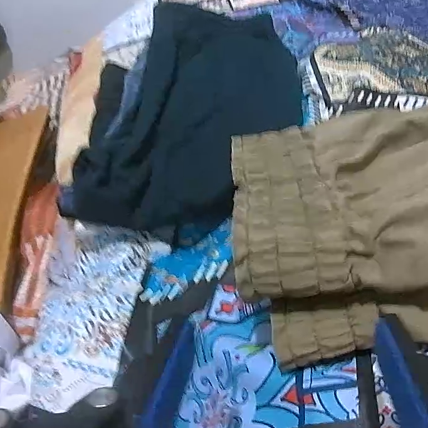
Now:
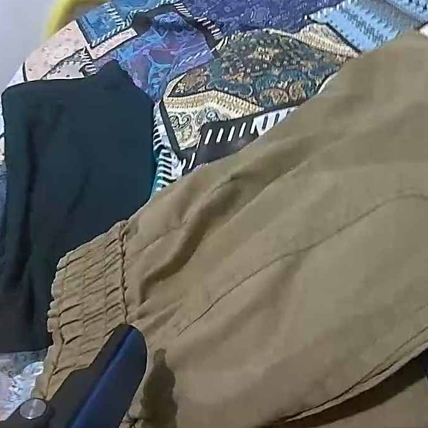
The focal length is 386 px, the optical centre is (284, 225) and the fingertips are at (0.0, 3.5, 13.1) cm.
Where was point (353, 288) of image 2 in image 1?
out of view
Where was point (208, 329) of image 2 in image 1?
[424, 202]
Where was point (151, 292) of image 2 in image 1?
[342, 176]
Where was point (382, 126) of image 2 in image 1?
out of view
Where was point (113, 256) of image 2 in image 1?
[297, 145]
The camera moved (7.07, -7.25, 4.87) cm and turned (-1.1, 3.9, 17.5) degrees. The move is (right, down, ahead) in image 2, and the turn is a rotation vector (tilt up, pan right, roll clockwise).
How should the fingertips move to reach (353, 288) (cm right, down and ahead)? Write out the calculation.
Same point in image 1: out of view, so can't triangulate
Estimated depth ≈ 11.9 cm
Right of the camera = (x − centre x) × depth ÷ focal length = (353 − 284) × 11.9 ÷ 386 = 2.1 cm
Down from the camera = (y − centre y) × depth ÷ focal length = (288 − 225) × 11.9 ÷ 386 = 1.9 cm
Offset = (right, down, depth) − fingertips = (2.1, 1.9, 11.9) − (0.0, 3.5, 13.1) = (2.1, -1.6, -1.2) cm
Between the fingers? maybe
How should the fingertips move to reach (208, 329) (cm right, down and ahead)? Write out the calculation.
Same point in image 1: (424, 202)
Lens distortion: small
With the camera's turn undone = (424, 202) rotated by (1.1, -3.9, -17.5) degrees = (381, 159)
Disparity in x = 381 − 208 = 173 px
Pixels from centre = 381 − 284 = 97 px
Depth = (focal length × move right − pixels from centre × move ahead) ÷ disparity = (386 × 7.07 − 97 × 4.87) ÷ 173 = (2729.02 − 472.39) ÷ 173 = 2256.63 ÷ 173 = 13.0 cm
Right of the camera ≈ -2.7 cm
Down from the camera ≈ 3.7 cm
Offset = (right, down, depth) − fingertips = (-2.7, 3.7, 13.0) − (0.0, 3.5, 13.1) = (-2.7, 0.2, -0.1) cm
Between the fingers? maybe
